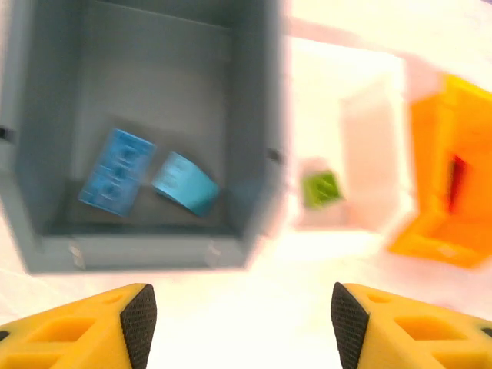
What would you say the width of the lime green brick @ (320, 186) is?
3.5 centimeters
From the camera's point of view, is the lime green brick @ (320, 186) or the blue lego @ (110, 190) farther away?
The lime green brick
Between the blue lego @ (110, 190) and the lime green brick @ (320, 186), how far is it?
19.0 centimeters
